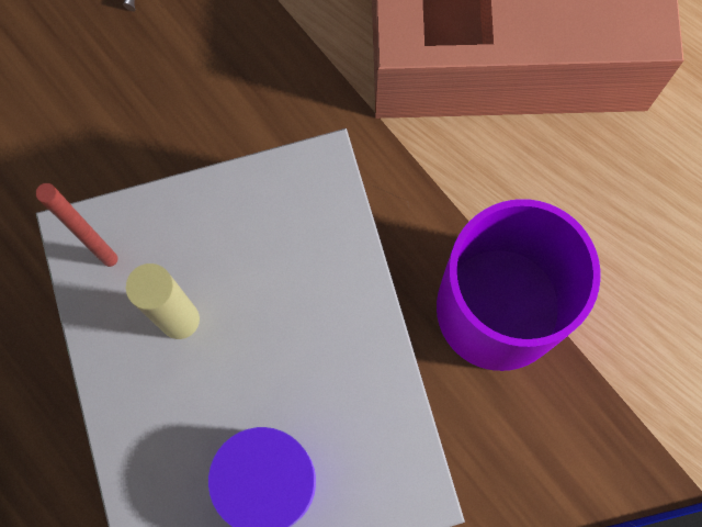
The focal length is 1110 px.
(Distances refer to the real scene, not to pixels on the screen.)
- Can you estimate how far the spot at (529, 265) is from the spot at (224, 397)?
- ~116 mm
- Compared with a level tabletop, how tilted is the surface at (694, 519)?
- ~1°
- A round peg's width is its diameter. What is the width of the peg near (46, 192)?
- ~4 mm
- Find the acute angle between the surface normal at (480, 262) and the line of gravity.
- ~0°
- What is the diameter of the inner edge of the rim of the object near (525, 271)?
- ~37 mm
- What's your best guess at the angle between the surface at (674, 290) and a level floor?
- ~0°
